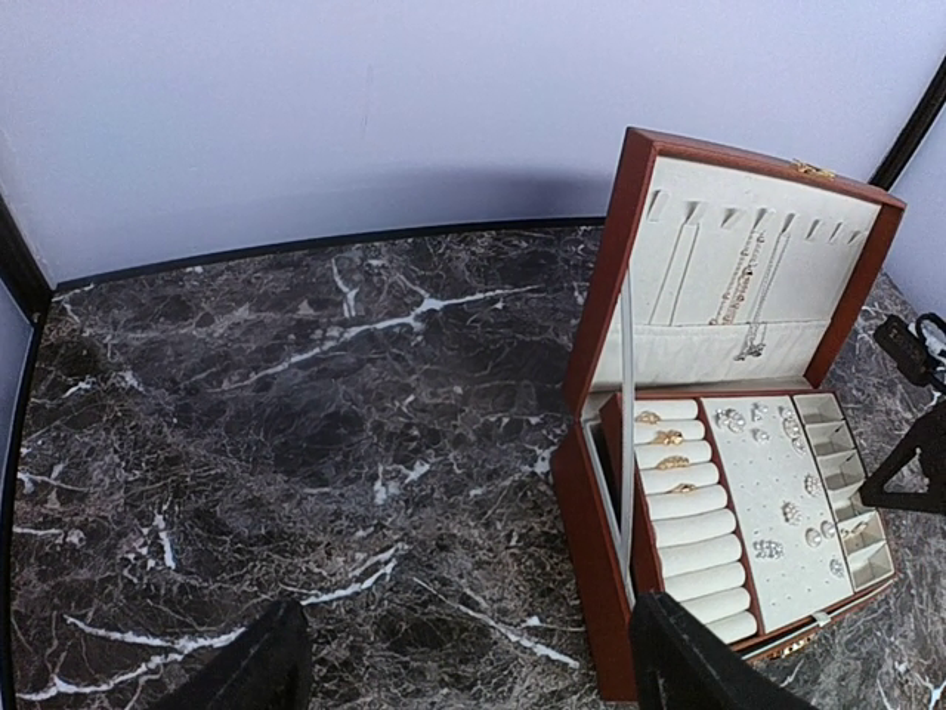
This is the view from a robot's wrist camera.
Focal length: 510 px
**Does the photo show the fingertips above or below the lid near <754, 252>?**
below

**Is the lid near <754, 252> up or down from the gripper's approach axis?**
up

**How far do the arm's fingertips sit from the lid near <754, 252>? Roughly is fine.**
roughly 0.28 m

